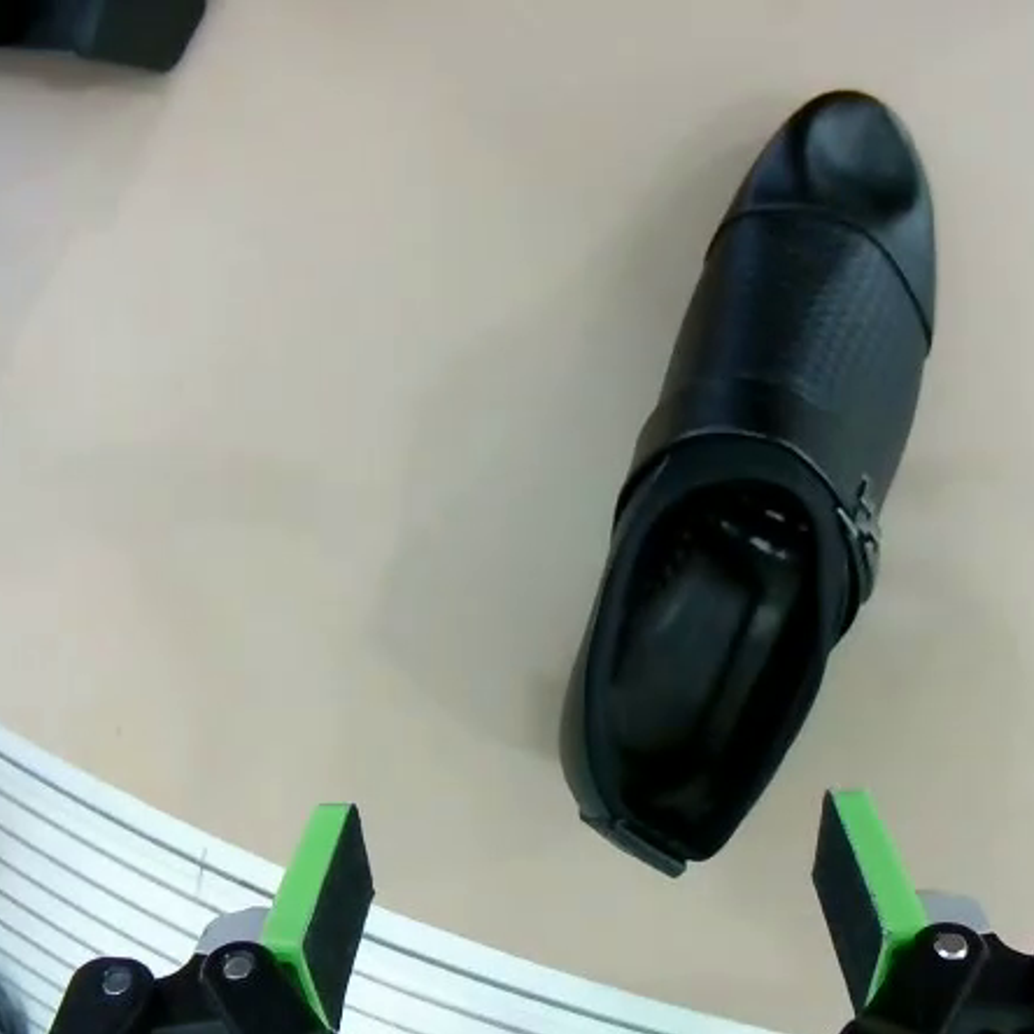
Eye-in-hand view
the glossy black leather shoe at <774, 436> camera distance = 215 mm.
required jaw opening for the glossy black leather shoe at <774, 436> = 72 mm.
